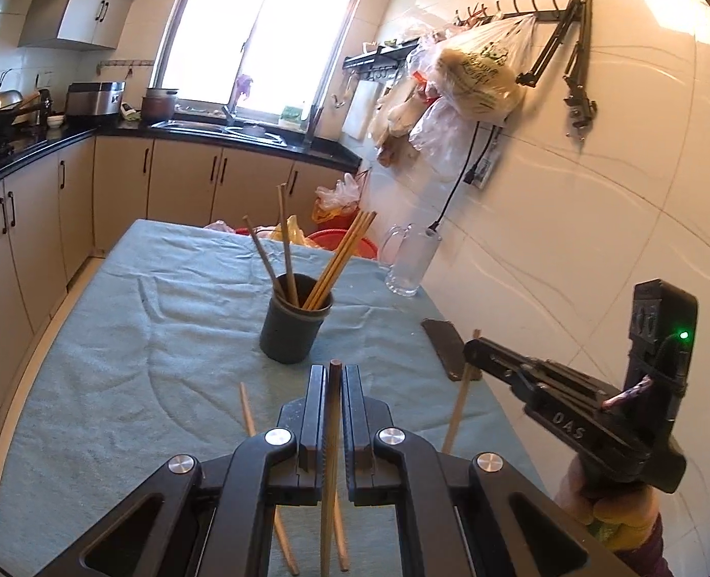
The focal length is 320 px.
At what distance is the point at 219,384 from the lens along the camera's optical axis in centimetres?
34.5

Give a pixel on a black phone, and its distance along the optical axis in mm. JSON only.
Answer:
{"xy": [446, 356], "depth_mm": 558}

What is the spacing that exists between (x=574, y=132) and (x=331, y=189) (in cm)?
115.0

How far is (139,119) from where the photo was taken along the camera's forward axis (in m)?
1.323

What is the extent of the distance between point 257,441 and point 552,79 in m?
0.871

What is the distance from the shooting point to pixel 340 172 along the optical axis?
1568mm

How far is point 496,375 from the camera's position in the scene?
0.622 ft

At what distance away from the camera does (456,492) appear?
64mm

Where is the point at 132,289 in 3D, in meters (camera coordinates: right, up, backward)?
(-0.350, 0.000, -0.406)

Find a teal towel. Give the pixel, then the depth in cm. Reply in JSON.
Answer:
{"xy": [133, 362], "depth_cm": 31.0}

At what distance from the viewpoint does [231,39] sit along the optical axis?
1451 mm

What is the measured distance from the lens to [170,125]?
1.332 metres

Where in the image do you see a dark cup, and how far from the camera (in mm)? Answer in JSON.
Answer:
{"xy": [293, 331], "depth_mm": 387}

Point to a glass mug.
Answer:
(409,264)

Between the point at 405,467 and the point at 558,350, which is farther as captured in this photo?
the point at 558,350

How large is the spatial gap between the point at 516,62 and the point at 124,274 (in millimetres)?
957

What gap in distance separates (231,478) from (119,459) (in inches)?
10.92

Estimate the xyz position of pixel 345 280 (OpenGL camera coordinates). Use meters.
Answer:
(-0.021, 0.018, -0.677)

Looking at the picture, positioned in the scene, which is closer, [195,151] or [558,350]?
[558,350]

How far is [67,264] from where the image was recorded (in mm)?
1049

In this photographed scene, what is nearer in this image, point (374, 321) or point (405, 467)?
point (405, 467)

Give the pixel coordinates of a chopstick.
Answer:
(330, 464)
